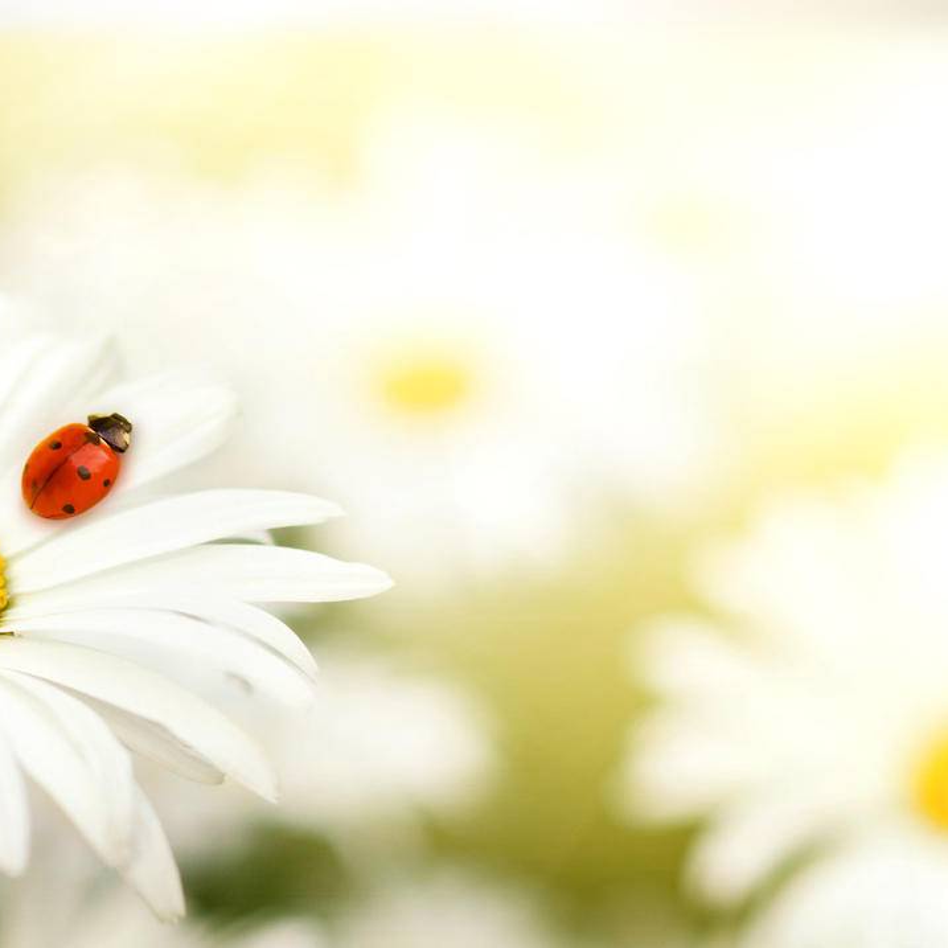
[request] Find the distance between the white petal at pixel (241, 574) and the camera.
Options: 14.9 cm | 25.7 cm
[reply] 14.9 cm
